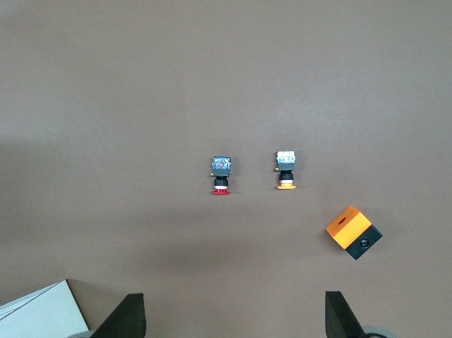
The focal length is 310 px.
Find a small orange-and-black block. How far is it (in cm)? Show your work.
Position in the image: (351, 230)
Endpoints: (338, 216), (369, 248)
Apparent size = sqrt((369 - 338)**2 + (248 - 216)**2) = 45 px
Physical size ~ 8.6 cm
Distance from the camera = focal length * physical size / apparent size = 310 * 8.6 / 45 = 59.2 cm
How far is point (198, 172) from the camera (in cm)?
65.2
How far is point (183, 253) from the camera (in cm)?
67.3
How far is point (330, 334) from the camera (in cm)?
13.9
